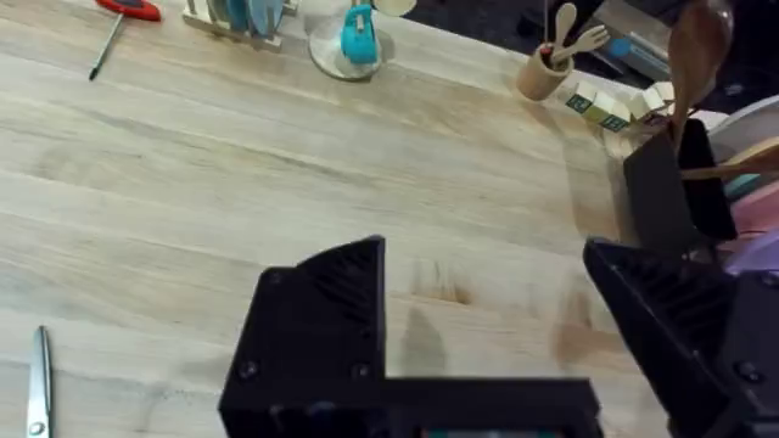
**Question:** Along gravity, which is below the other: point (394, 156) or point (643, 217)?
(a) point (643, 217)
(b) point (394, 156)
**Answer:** (b) point (394, 156)

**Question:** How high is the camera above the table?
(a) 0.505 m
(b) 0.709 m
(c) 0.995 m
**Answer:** (a) 0.505 m

